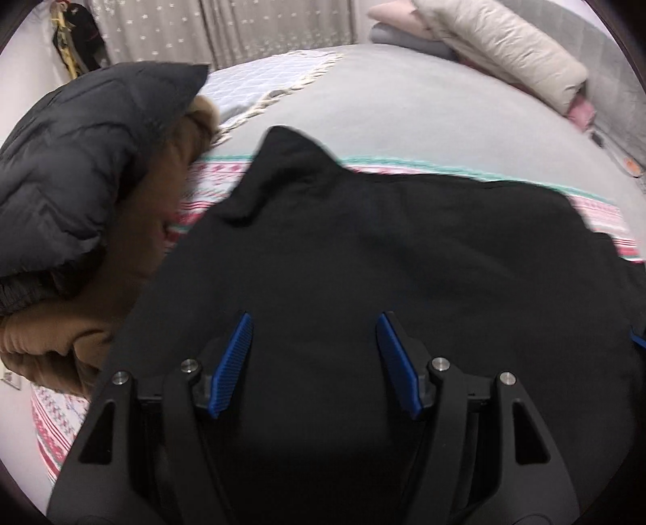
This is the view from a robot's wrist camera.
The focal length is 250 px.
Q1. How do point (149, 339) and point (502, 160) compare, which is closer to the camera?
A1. Point (149, 339)

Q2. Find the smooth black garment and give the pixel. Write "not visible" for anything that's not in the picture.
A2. (384, 250)

